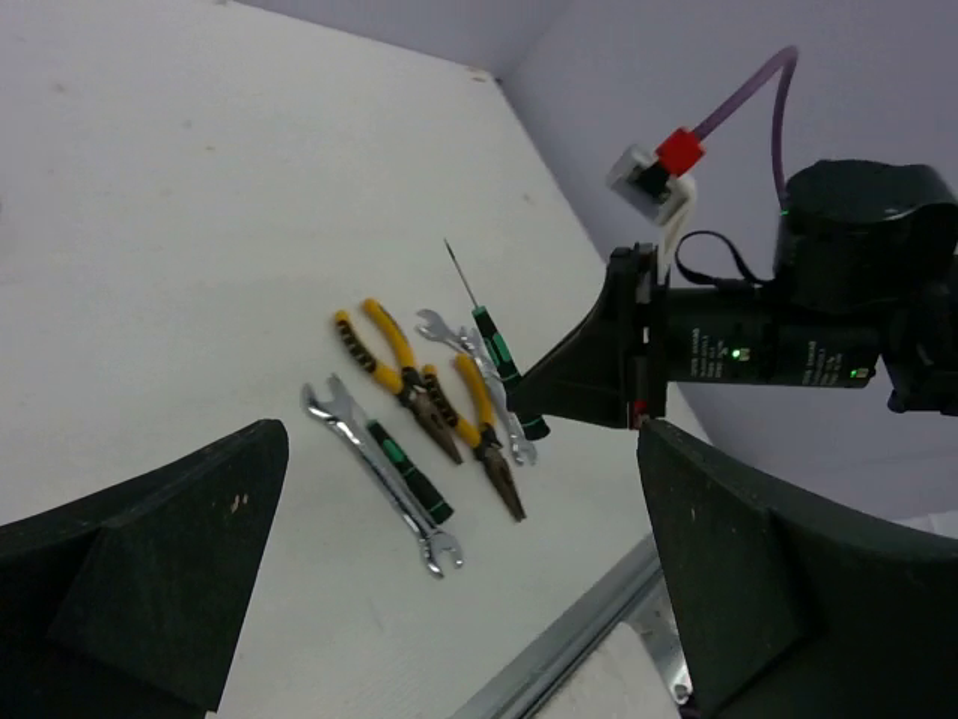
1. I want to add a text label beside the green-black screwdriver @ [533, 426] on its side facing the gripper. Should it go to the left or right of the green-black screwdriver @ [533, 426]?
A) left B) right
A
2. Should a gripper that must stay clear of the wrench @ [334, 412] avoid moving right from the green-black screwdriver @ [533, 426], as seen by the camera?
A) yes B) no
B
